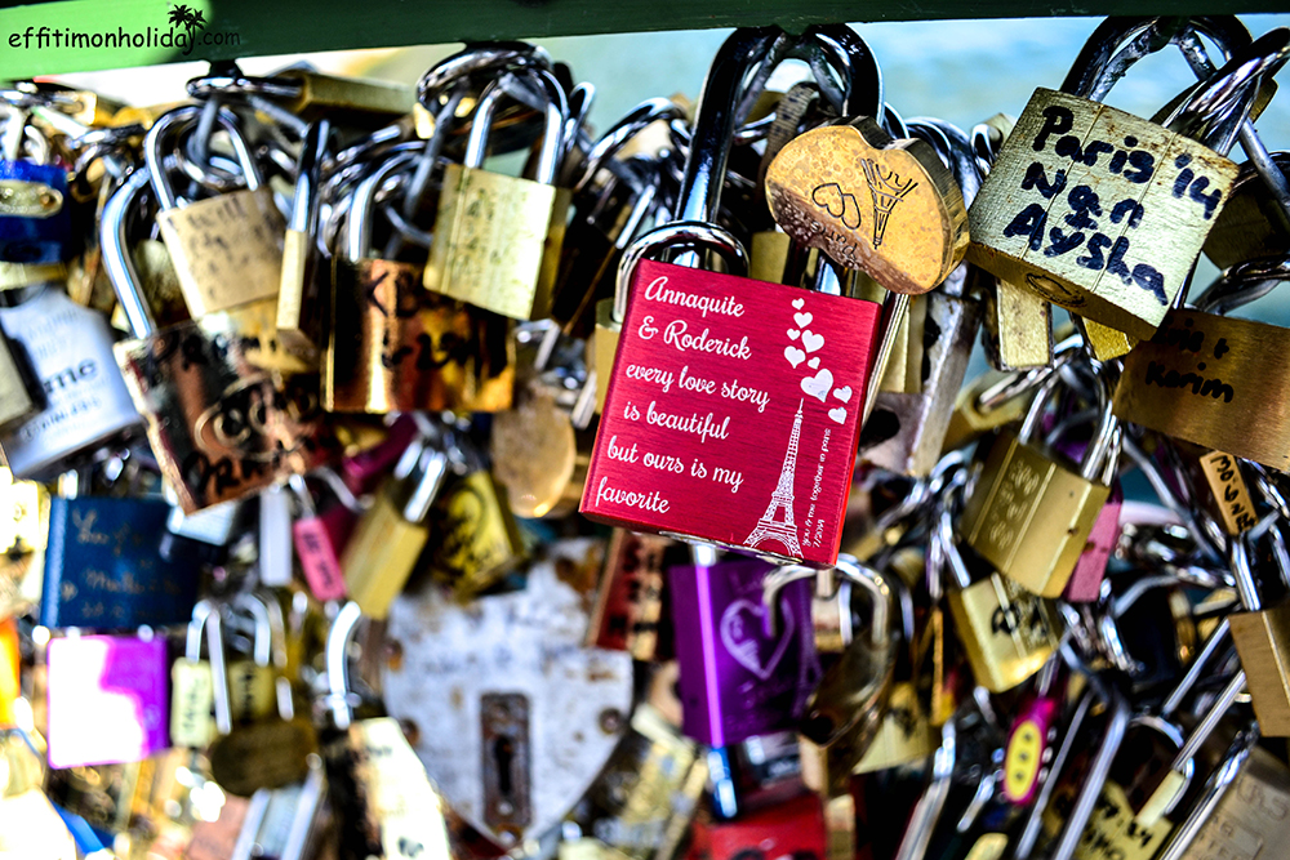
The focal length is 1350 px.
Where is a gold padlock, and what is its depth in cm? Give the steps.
Position in the image: (1110, 192)
Opposite edges: (1024, 285), (1272, 35)
Size in the image = sqrt((1272 - 1024)^2 + (285 - 35)^2) = 352 px
Actual size ≈ 5.9 cm
Depth = focal length * actual size / size in the image = 1350 * 5.9 / 352 = 22.6 cm
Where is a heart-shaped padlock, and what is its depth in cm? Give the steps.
Position in the image: (508, 696)
Opposite edges: (485, 598), (539, 833)
Size in the image = sqrt((539 - 485)^2 + (833 - 598)^2) = 241 px
Actual size ≈ 6.4 cm
Depth = focal length * actual size / size in the image = 1350 * 6.4 / 241 = 35.9 cm
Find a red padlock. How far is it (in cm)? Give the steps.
Position in the image: (728, 378)
Opposite edges: (724, 45), (739, 548)
Size in the image = sqrt((739 - 724)^2 + (548 - 45)^2) = 503 px
Actual size ≈ 8.7 cm
Depth = focal length * actual size / size in the image = 1350 * 8.7 / 503 = 23.3 cm
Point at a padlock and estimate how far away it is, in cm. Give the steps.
Position in the image: (210, 379)
Opposite edges: (105, 206), (270, 482)
Size in the image = sqrt((270 - 105)^2 + (482 - 206)^2) = 322 px
Actual size ≈ 7.3 cm
Depth = focal length * actual size / size in the image = 1350 * 7.3 / 322 = 30.6 cm
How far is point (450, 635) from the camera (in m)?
0.366
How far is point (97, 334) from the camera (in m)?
0.341
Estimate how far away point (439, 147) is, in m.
0.292
